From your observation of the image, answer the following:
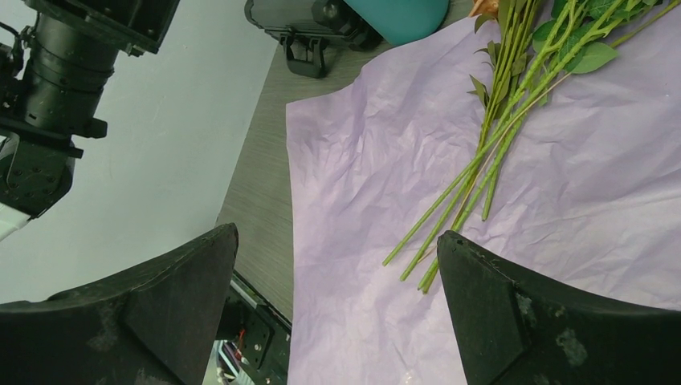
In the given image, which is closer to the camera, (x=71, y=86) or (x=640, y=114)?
(x=640, y=114)

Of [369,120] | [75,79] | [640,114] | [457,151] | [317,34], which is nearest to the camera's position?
[640,114]

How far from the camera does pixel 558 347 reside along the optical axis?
66 mm

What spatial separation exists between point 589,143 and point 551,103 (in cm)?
5.5

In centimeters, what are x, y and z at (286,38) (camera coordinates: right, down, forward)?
(-10.6, -29.5, 65.3)

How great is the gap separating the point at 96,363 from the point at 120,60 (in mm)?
781

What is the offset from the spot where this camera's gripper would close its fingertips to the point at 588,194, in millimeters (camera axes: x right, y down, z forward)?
(203, -16, 130)

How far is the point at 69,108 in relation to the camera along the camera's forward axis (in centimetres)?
31.2

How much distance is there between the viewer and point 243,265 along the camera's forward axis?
662 mm

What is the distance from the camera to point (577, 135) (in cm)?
30.0

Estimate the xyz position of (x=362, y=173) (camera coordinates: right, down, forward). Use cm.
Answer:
(2.8, -2.8, 48.7)

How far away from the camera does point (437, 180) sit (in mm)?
397

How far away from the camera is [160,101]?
0.734m

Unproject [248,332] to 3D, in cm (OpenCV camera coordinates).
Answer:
(-15.6, 23.1, 57.4)

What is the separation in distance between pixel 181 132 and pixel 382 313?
61.5 centimetres

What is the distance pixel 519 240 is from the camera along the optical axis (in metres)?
0.315

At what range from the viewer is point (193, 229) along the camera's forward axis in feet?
2.761

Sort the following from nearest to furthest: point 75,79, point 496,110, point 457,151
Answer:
point 75,79, point 496,110, point 457,151

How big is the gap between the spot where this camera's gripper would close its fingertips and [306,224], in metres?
0.398

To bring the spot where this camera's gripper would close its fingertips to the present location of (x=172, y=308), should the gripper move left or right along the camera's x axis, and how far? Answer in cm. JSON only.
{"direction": "left", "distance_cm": 4.3}

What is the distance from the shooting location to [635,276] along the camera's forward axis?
0.796 feet

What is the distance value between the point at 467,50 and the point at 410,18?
8.3cm

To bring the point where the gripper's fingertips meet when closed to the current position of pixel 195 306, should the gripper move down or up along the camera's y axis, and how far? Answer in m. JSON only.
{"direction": "down", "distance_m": 0.019}

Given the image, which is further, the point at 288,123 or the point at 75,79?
the point at 288,123

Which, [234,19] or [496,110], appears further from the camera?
[234,19]

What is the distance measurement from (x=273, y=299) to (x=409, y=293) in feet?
0.879
